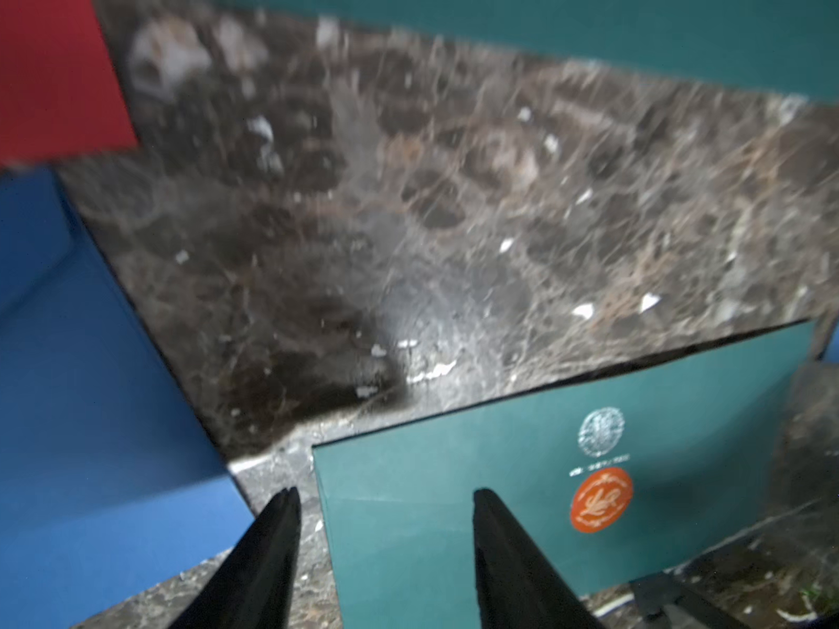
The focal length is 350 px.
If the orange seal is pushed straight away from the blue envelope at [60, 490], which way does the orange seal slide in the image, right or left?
Right.

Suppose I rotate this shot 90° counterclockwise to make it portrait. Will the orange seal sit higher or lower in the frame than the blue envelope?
Higher.

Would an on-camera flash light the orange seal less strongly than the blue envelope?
Yes.

